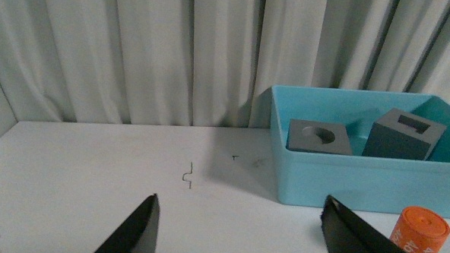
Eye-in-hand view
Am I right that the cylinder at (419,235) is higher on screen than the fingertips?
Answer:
No
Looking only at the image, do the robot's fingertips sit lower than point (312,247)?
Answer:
No
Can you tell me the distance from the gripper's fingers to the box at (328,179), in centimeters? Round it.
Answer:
Around 37 cm
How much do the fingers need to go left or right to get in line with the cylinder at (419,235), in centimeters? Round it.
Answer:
Right 22 cm
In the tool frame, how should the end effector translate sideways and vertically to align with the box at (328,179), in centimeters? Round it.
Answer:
Right 16 cm, down 20 cm
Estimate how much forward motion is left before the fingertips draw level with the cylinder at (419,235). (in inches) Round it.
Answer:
Around 6 in
